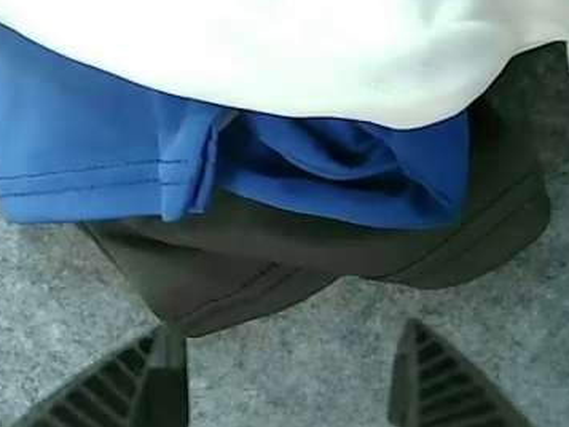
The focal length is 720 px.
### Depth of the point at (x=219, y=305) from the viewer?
0.215 meters.

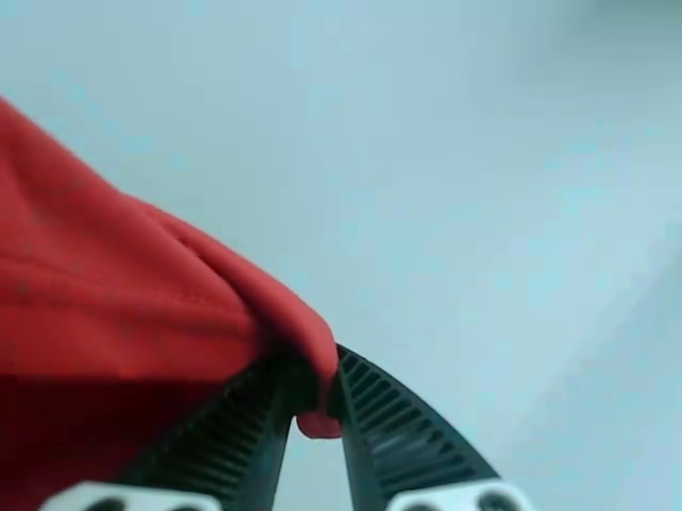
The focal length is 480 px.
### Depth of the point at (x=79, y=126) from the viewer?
0.485 meters.

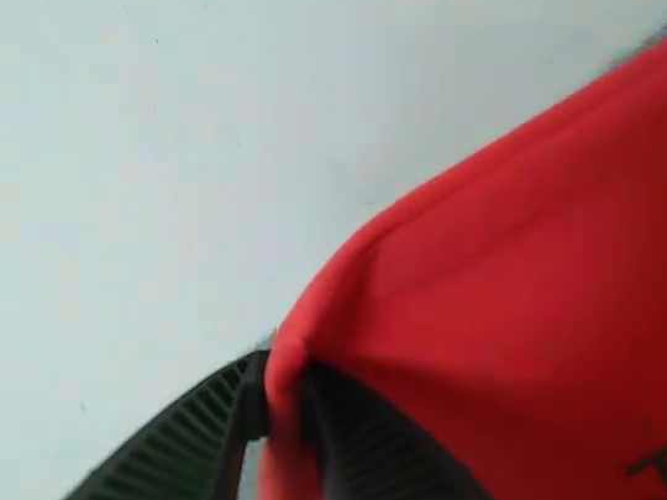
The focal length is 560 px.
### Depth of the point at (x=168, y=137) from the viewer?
0.294 meters.

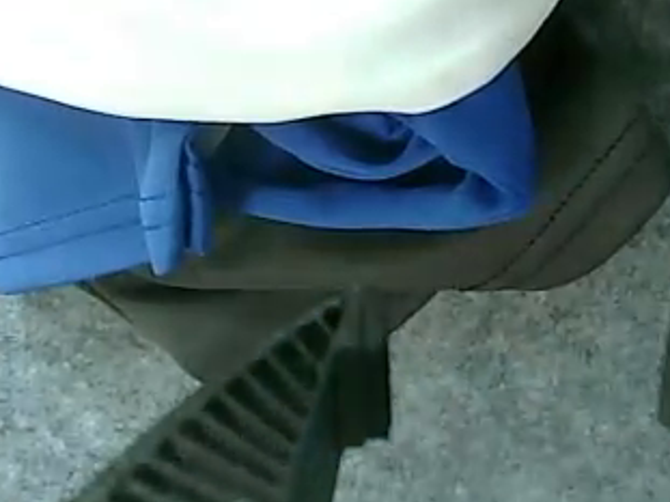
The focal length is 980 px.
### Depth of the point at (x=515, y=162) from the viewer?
0.176 meters.

